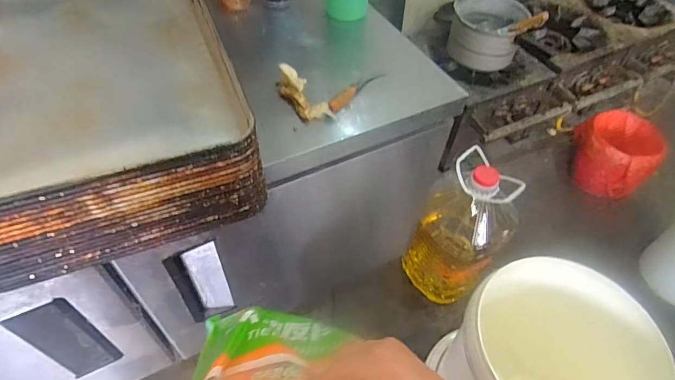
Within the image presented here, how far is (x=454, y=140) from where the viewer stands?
1.624m

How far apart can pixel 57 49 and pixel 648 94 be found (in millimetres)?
2407

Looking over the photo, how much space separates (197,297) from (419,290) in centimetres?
73.5

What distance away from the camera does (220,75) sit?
0.620 meters

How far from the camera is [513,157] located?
6.183 ft

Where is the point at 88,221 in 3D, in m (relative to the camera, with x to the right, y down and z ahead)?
(-0.296, 0.037, 0.502)

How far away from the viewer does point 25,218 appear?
0.466 meters

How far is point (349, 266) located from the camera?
4.685ft

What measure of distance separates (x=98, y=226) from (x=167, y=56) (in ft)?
0.927

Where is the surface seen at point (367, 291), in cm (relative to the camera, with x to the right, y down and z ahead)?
(9.9, 33.8, 141.2)

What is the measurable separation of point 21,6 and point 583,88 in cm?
183.9

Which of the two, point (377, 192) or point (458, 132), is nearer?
point (377, 192)

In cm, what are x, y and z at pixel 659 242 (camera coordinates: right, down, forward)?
(115.2, 18.7, 151.2)

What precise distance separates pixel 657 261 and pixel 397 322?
102.2cm

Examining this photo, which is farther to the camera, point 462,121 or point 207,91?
point 462,121

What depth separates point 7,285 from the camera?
533 mm

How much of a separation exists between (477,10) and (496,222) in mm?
844

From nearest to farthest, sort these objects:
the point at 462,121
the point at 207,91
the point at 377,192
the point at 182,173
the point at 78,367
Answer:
the point at 182,173
the point at 207,91
the point at 78,367
the point at 377,192
the point at 462,121

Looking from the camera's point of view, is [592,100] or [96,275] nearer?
[96,275]

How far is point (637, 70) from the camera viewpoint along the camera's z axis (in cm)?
181.5

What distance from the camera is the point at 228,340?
0.465 meters

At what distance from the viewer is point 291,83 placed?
811 millimetres

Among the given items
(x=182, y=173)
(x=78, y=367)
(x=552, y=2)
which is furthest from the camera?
(x=552, y=2)
